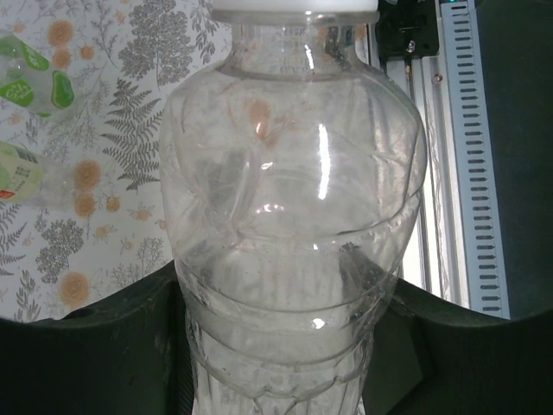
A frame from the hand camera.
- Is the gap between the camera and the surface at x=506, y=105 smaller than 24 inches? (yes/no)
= Yes
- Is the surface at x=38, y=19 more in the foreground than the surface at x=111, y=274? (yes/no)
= No
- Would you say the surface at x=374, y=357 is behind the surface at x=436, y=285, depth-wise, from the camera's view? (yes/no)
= No
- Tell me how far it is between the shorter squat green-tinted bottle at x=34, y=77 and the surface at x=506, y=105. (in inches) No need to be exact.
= 21
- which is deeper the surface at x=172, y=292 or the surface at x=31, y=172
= surface at x=31, y=172
